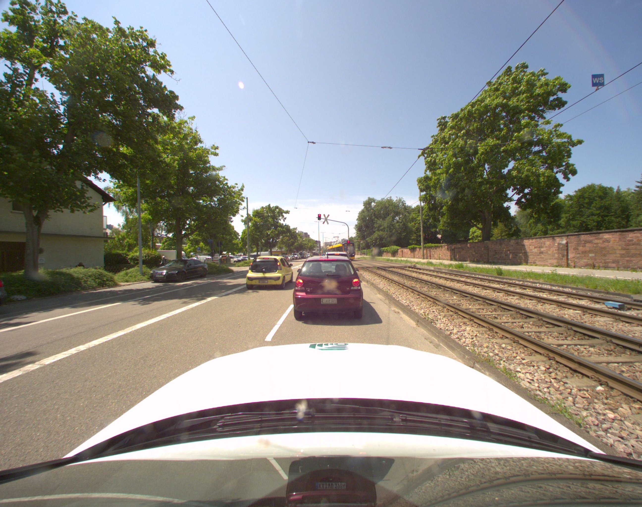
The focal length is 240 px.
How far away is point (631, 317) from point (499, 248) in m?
17.9

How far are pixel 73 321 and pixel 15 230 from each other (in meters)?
16.7

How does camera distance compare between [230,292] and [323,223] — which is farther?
[323,223]

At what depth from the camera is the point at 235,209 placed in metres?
24.1

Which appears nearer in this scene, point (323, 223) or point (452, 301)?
point (452, 301)

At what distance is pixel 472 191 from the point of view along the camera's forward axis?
20.0 m

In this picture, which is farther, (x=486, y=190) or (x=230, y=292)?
(x=486, y=190)

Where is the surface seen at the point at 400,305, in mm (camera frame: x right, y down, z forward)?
(2042, 1445, 6532)

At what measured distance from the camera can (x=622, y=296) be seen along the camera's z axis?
7.06 metres

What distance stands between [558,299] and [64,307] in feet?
52.6

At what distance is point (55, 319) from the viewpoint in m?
6.16

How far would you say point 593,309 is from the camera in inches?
226

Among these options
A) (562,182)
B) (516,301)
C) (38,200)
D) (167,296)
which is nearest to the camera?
(516,301)

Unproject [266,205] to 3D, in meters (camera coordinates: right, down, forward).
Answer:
(-12.29, -9.52, 49.94)

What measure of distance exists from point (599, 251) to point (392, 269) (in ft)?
41.7

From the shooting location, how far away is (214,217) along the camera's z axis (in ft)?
78.1

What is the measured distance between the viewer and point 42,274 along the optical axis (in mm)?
10755

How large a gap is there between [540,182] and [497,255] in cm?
672

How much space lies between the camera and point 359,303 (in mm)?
5356

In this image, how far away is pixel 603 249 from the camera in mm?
12789

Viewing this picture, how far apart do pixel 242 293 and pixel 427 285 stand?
8.16 metres

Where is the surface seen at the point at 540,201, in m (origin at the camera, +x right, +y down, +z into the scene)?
(18.14, -4.25, 20.30)

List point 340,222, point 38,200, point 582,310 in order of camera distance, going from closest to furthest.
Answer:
1. point 582,310
2. point 38,200
3. point 340,222
